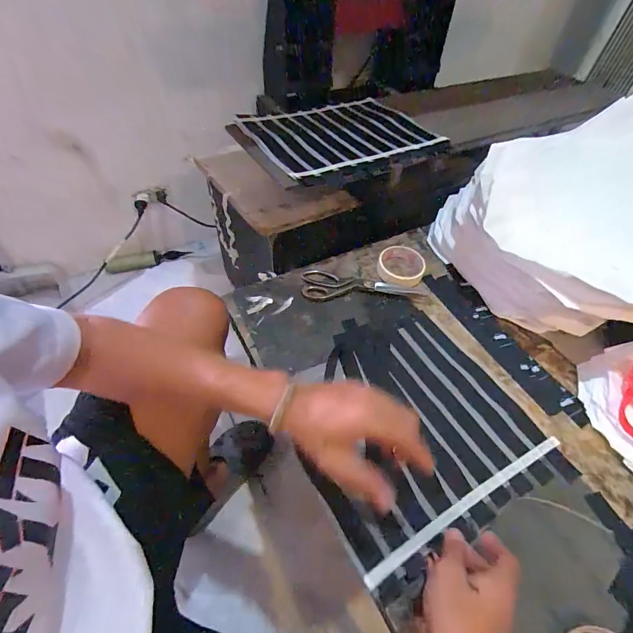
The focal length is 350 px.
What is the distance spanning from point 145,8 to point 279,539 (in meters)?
1.157

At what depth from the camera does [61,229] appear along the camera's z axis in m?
1.115

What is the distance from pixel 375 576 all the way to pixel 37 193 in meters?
1.278

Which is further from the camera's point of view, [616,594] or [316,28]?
[316,28]

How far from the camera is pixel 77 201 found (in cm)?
107.2

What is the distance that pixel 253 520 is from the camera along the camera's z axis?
72.7 cm

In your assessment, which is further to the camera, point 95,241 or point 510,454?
point 95,241

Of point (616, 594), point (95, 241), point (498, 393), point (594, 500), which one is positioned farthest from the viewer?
point (95, 241)

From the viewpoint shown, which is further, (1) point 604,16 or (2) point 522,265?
(1) point 604,16

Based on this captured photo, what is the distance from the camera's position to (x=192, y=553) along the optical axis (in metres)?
0.685

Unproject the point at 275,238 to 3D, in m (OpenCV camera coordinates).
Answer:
(-0.087, -0.168, 0.757)

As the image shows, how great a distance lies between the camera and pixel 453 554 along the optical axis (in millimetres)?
319

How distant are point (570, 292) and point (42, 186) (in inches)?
51.91

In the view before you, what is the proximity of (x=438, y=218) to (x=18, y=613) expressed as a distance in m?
0.796

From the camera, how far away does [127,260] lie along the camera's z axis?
1.181 meters

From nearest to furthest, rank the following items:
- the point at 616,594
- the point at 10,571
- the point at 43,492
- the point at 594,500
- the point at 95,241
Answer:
the point at 10,571
the point at 43,492
the point at 616,594
the point at 594,500
the point at 95,241

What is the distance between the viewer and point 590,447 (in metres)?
0.486

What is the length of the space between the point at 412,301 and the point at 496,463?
11.22 inches

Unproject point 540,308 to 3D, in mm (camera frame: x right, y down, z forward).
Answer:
(370, -13, 583)

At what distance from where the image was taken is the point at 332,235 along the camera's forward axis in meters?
0.776

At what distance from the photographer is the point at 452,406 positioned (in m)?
0.521

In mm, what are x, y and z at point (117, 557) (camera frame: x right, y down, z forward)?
(-175, 212, 311)

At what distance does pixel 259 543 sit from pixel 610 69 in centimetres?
194.8
